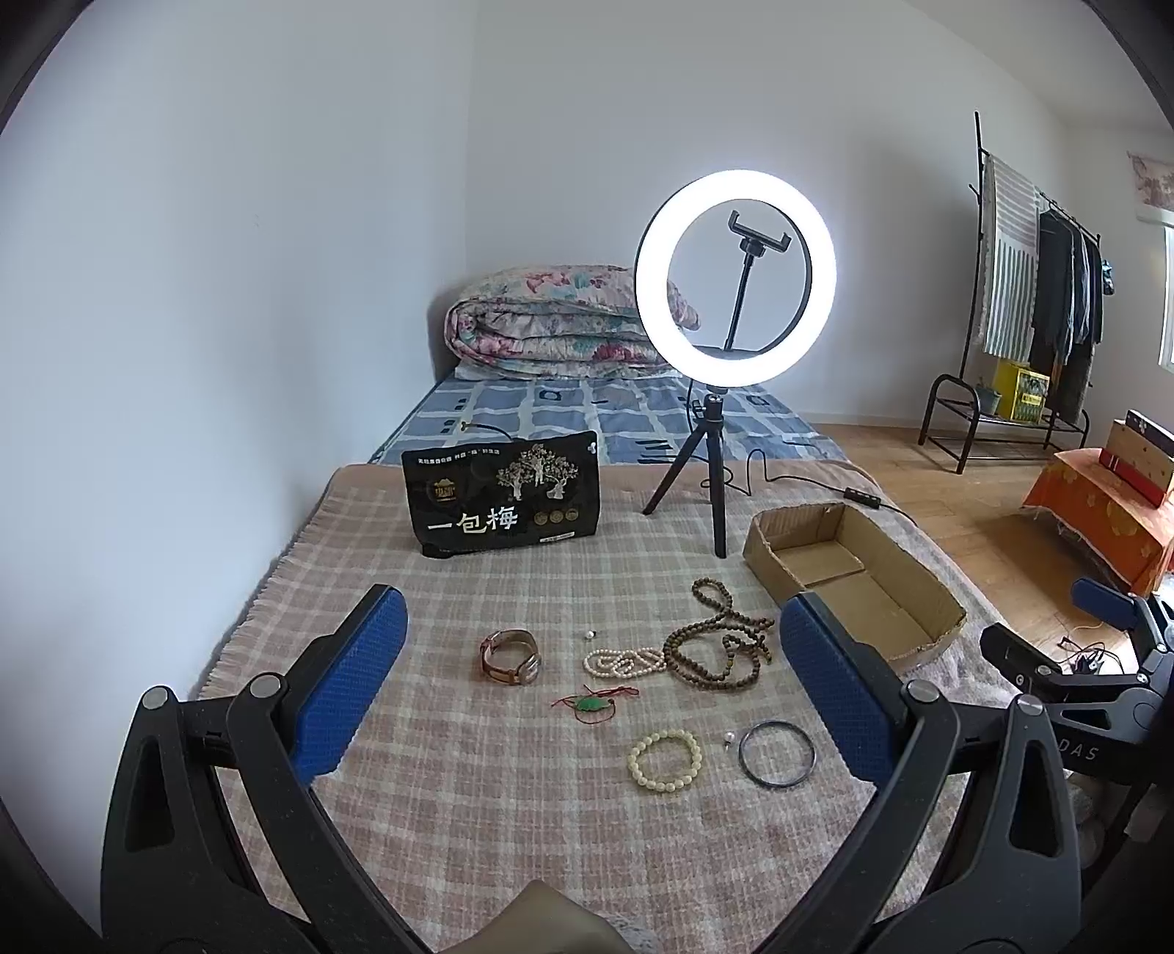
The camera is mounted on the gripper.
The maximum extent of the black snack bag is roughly 23.4cm.
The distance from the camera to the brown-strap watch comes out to 40.3cm.
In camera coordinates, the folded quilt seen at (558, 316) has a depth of 125.0cm.
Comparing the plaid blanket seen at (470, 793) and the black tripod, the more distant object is the black tripod.
